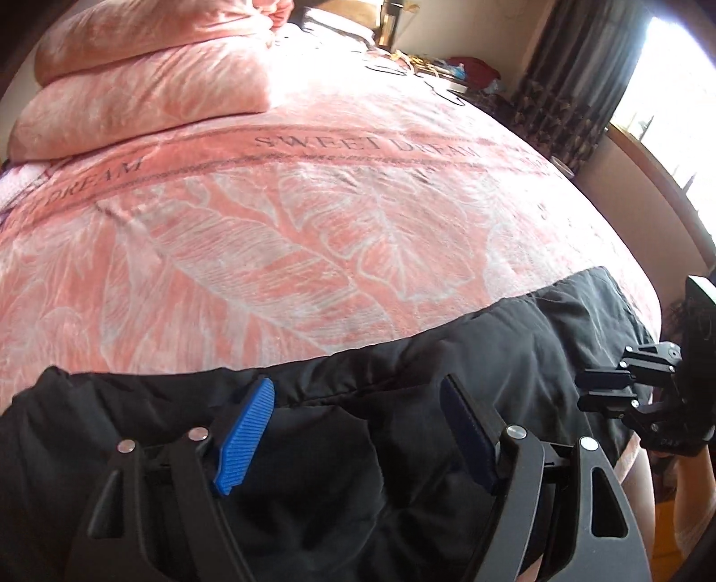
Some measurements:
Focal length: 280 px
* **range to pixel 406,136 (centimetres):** 42
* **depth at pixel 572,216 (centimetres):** 44
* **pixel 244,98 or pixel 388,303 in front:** pixel 388,303
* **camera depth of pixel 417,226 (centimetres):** 28
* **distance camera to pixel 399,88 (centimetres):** 66
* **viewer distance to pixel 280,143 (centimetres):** 32
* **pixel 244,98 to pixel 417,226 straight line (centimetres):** 37
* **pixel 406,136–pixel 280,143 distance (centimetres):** 23
